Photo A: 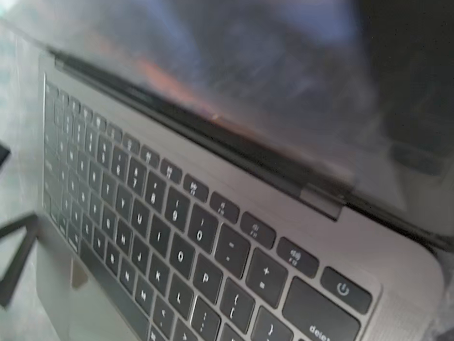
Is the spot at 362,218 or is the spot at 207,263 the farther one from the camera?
The spot at 207,263.
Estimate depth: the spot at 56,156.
0.287 metres.
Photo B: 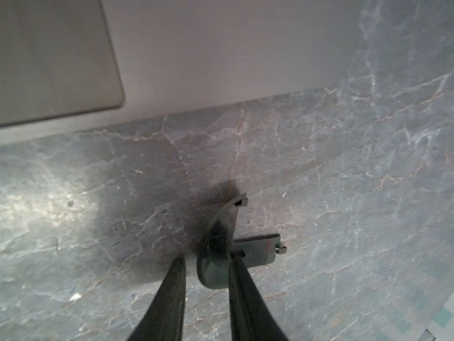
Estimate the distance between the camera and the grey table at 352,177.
0.124 metres.
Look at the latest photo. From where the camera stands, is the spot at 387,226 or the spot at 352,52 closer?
The spot at 352,52.
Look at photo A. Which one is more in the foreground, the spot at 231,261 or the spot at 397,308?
The spot at 397,308.
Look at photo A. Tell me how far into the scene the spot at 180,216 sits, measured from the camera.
0.166 metres.
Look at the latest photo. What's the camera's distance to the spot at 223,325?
0.131 metres.
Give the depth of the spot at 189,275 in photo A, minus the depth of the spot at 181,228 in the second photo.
0.072 metres.
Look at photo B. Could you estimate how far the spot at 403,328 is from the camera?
0.284 metres.
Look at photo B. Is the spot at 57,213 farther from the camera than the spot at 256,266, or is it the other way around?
The spot at 256,266.
